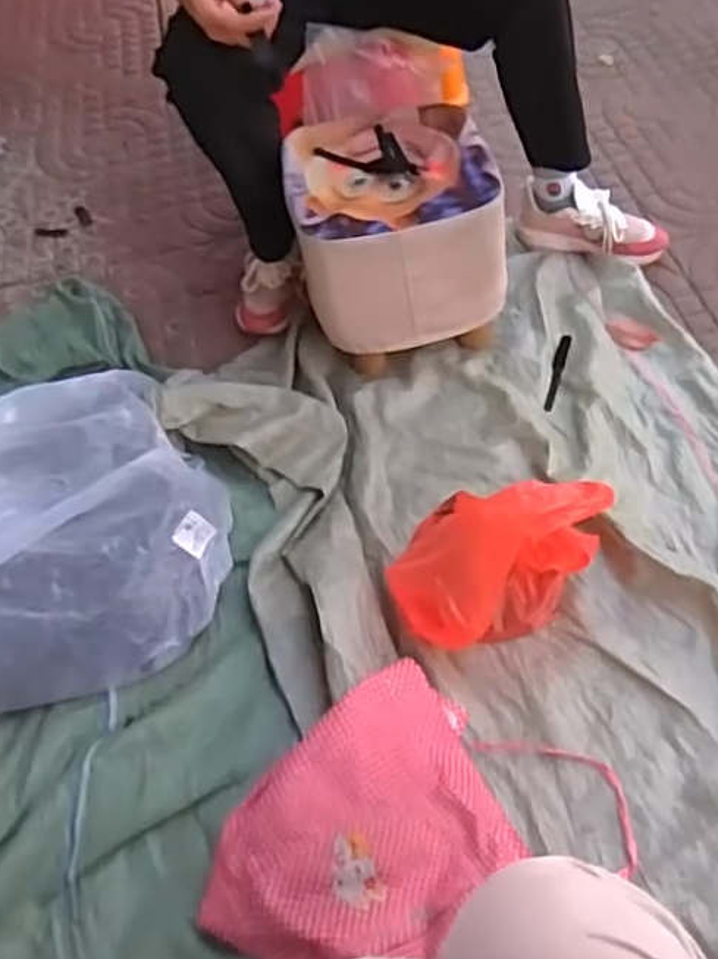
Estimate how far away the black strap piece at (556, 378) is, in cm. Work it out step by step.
Opposite edges: (567, 334), (546, 412)
Actual size ≈ 10.9 cm
Size in the image = √((567 − 546)² + (412 − 334)²) = 81 px
Focal length ≈ 860 px
Depth = focal length × actual size / size in the image = 860 × 10.9 / 81 = 115.7 cm
